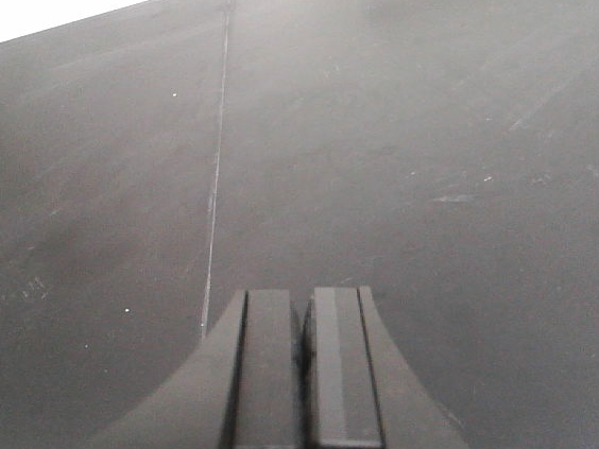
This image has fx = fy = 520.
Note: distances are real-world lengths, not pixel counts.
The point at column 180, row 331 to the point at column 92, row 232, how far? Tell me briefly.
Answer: About 130 mm, straight-line.
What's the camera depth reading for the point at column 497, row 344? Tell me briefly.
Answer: Maybe 238 mm.
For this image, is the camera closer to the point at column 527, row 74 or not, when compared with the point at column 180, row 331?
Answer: Nope.
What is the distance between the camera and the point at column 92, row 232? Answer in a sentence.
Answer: I'd say 375 mm.
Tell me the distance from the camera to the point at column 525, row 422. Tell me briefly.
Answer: Somewhere near 212 mm.
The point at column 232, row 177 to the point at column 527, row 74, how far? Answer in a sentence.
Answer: It's about 230 mm.
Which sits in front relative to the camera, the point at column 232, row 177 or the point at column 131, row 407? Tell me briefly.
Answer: The point at column 131, row 407.
